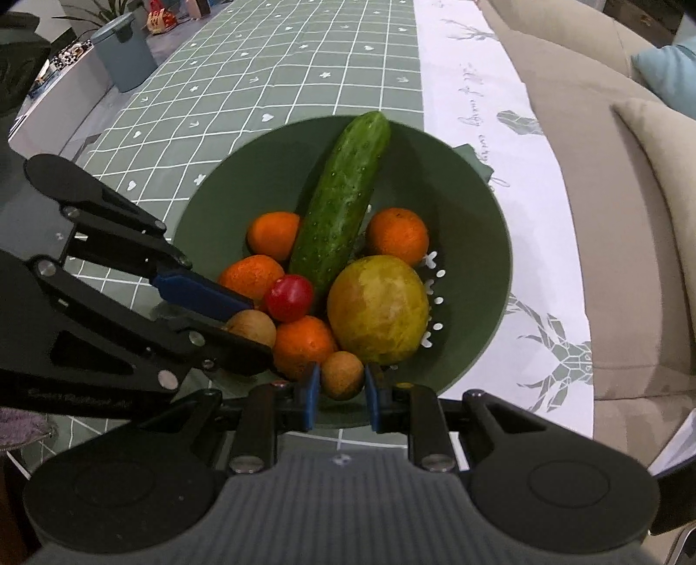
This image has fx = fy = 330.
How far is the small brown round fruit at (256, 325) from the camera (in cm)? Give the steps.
Physical size ≈ 2.4 cm
Edge pixels: (232, 316), (276, 334)
Apparent size = √((276 − 232)² + (334 − 316)²) = 48 px
Distance from the camera = focal length × physical size / apparent size = 330 × 2.4 / 48 = 16.5 cm
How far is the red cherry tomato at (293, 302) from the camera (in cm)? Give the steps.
Physical size ≈ 2.7 cm
Edge pixels: (272, 286), (309, 314)
Apparent size = √((309 − 272)² + (314 − 286)²) = 46 px
Distance from the camera = focal length × physical size / apparent size = 330 × 2.7 / 46 = 19.4 cm
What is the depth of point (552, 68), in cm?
36.8
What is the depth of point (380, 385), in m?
0.11
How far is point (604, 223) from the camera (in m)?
0.26
